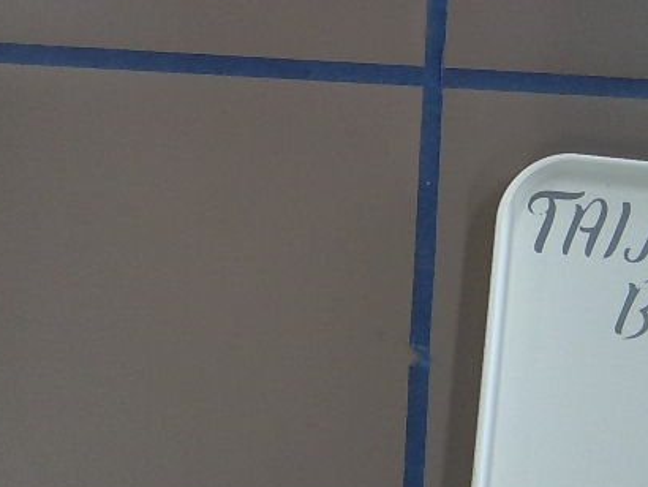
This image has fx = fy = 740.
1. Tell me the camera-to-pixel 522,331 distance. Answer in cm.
36.1 centimetres
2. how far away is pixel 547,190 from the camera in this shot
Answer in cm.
35.9 centimetres
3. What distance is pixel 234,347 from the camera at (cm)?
35.9 centimetres
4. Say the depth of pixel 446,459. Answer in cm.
36.4 centimetres
